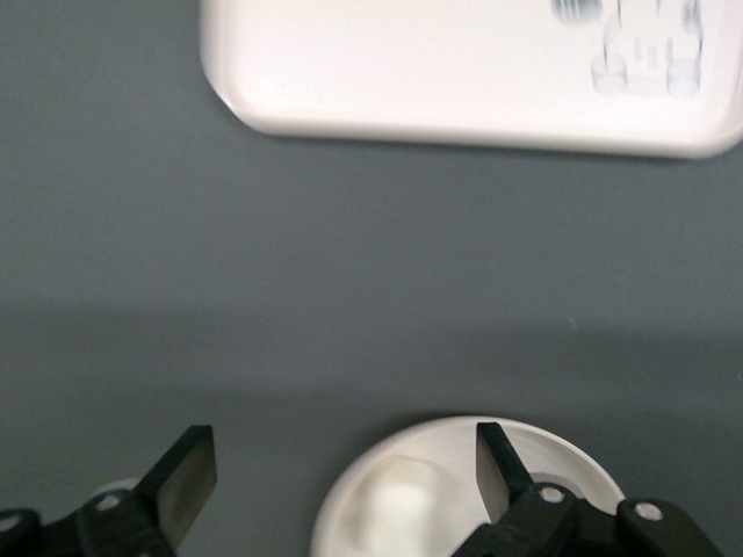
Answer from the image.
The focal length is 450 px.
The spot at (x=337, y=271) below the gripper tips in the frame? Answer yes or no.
No
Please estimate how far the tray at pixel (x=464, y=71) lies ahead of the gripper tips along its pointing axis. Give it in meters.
0.106 m
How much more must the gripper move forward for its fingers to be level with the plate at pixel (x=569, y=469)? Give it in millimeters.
108 mm
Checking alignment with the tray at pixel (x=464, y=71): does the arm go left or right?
Right
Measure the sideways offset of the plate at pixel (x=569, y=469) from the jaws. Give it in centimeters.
Right: 13.1 cm
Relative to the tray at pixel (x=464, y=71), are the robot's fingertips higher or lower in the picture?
Lower
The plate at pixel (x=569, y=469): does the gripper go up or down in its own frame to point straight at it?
Down
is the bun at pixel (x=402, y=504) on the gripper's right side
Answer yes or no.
Yes
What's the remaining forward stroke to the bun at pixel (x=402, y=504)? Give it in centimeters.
11.9 cm
